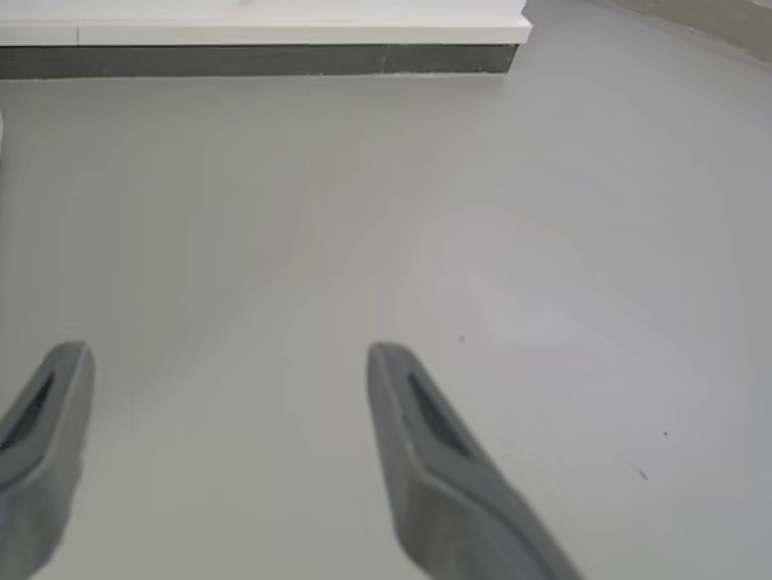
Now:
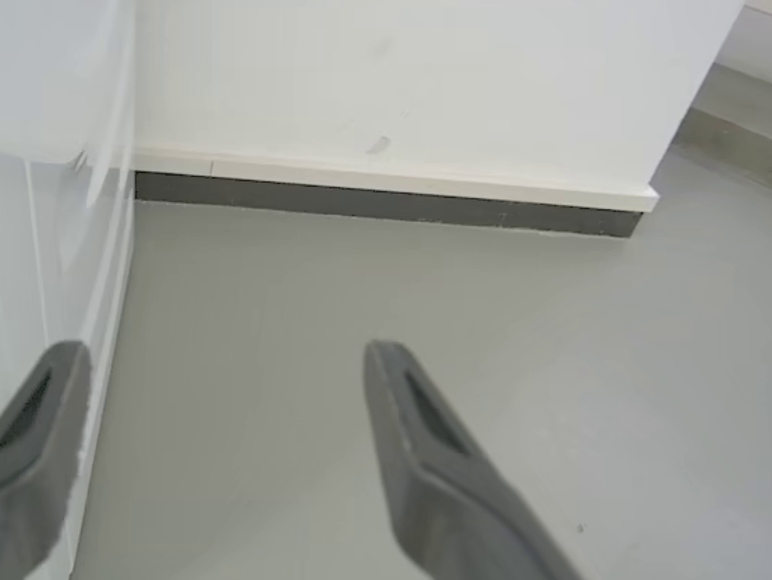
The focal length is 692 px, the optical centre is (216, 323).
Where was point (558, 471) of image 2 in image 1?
[440, 303]
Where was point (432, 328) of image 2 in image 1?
[316, 180]
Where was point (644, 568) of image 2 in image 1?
[520, 380]
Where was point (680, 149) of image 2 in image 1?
out of view
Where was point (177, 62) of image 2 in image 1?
out of view
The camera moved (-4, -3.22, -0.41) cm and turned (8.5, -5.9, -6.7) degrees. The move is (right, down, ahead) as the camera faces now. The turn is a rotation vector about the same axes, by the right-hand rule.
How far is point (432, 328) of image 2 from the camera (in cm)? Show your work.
Match in image 1: (316, 180)
Lens distortion: small
With the camera's turn undone = (316, 180) rotated by (-8.5, 5.9, 6.7) degrees = (398, 299)
Shift in x = 398 - 432 = -34 px
Pixels from centre = 398 - 216 = 182 px
Depth = (focal length * move right - pixels from centre * move ahead) / shift = (692 * (-4) - 182 * (-0.41)) / (-34) = (-2768 - (-74.62)) / (-34) = -2693.38 / (-34) = 79.2 cm
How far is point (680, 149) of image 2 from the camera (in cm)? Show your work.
Match in image 1: out of view, so can't triangulate
Depth ~ 113.5 cm
